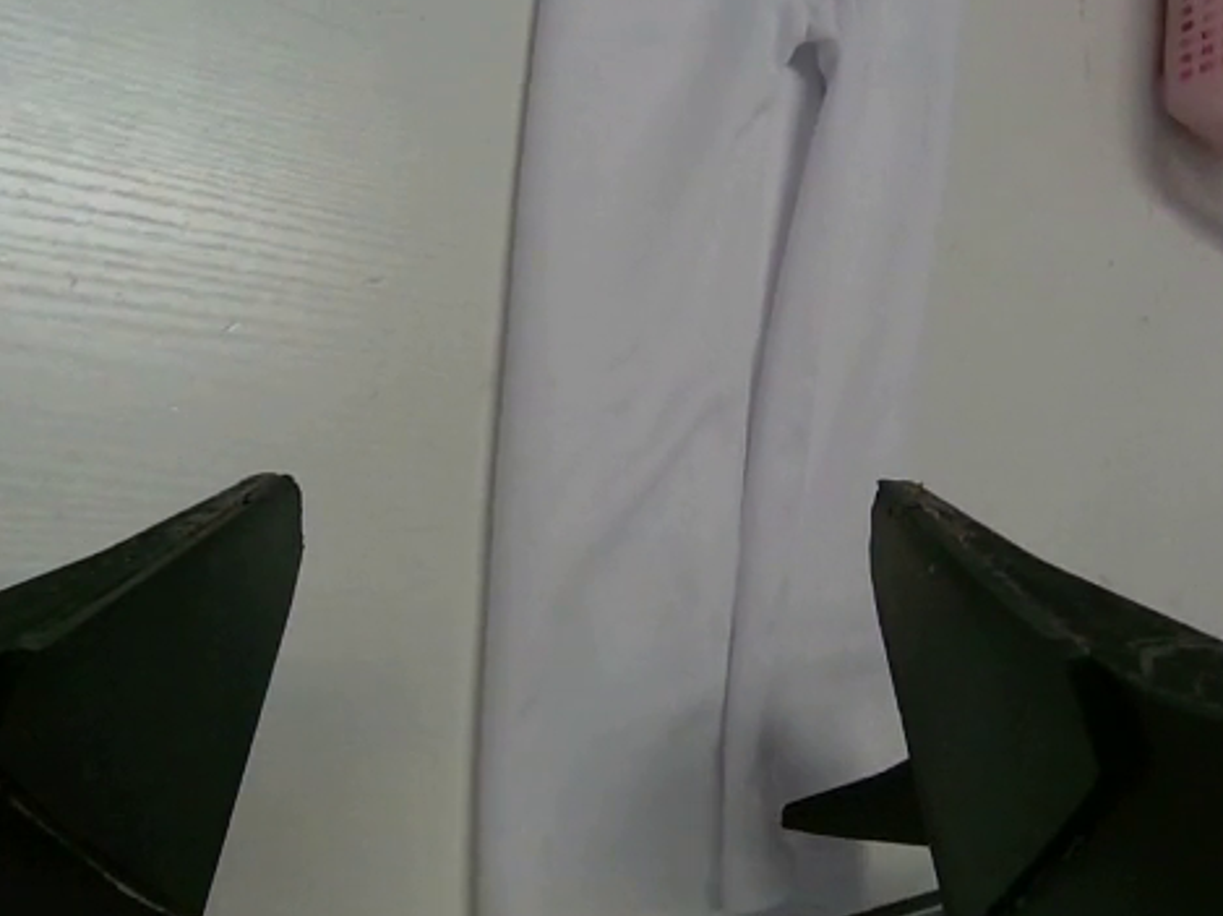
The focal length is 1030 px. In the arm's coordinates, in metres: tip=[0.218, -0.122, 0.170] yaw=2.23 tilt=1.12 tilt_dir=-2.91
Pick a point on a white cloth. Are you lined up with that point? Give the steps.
White cloth: at (749, 16)
Spot straight below the gripper: (208, 482)
Offset right in the picture ~ 0.201 m
Offset up in the picture ~ 0.182 m
Picture right, in the arm's axes = (cos(yaw), sin(yaw)) = (cos(2.23), sin(2.23)) = (-0.612, 0.790)
Picture up, in the arm's axes = (-sin(yaw), cos(yaw)) = (-0.790, -0.612)
Move = offset right * picture right + offset up * picture up = 0.201 * (-0.612, 0.790) + 0.182 * (-0.790, -0.612) = (-0.267, 0.047) m
Goal = tip + move = (0.218, -0.122) + (-0.267, 0.047) = (-0.049, -0.075) m
Distance to move = sqrt((-0.267)**2 + 0.047**2) = 0.271 m
Lined up (within 0.02 m)? 0.271 >= 0.02, so no
